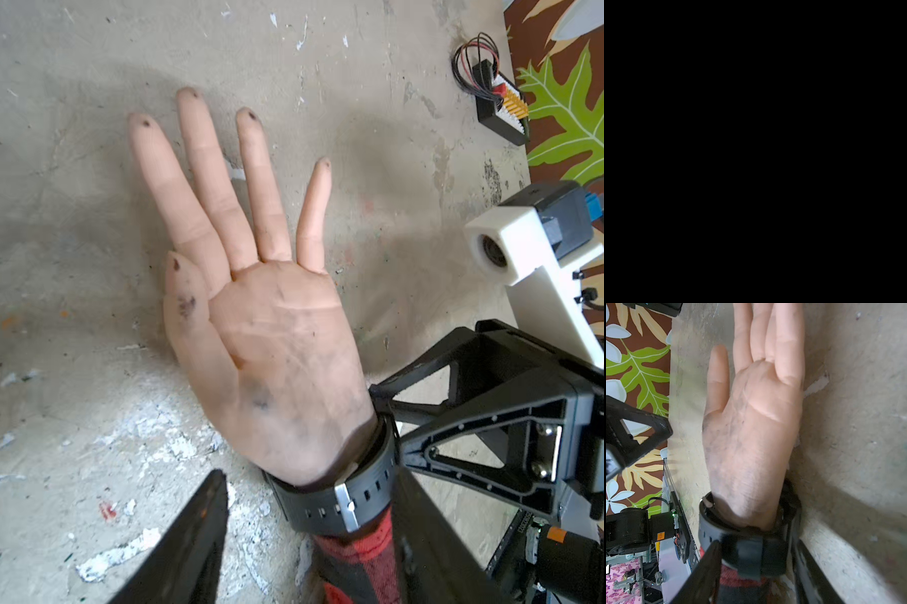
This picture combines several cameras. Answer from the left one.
how should the end effector move to reach the watch @ x=304, y=501, relative to itself
Answer in cm. Answer: left 0.4 cm, down 5.8 cm, forward 3.5 cm
lateral/vertical alignment correction for the silver buckle @ x=345, y=505
Answer in cm. Answer: right 1.4 cm, down 5.7 cm
Checking: how far is the silver buckle @ x=345, y=505 from my camera right now? Answer in cm. Answer: 15.0 cm
